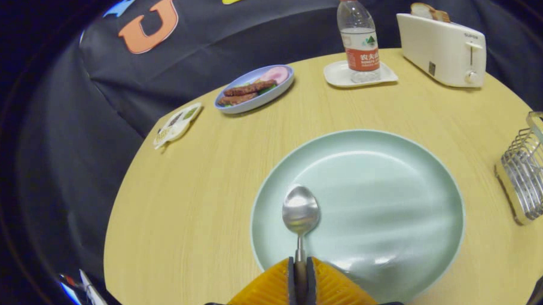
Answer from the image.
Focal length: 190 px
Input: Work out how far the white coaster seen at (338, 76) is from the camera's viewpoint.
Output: 365 mm
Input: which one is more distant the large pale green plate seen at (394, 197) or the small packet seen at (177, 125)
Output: The small packet
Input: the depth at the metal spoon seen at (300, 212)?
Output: 170 mm
